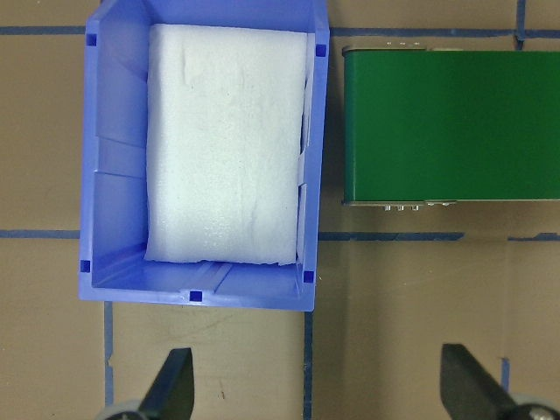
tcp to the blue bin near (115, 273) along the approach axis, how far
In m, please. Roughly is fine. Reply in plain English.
Depth-wise, along the approach, the blue bin near (115, 273) lies in front of the fingers by 0.22 m.
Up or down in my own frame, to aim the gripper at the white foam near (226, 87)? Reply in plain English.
To aim directly at the white foam near (226, 87), the end effector must shift, in its own frame, up.
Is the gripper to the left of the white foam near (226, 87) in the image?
Nope.
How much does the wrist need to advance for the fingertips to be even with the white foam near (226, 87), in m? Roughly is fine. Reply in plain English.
Counting only the direction the gripper points, the white foam near (226, 87) is ahead of the jaw tips by 0.30 m.
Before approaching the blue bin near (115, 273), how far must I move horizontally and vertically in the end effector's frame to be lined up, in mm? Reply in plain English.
To line the gripper up with the blue bin near (115, 273) in its own frame, it should move 171 mm to the left and 26 mm down.
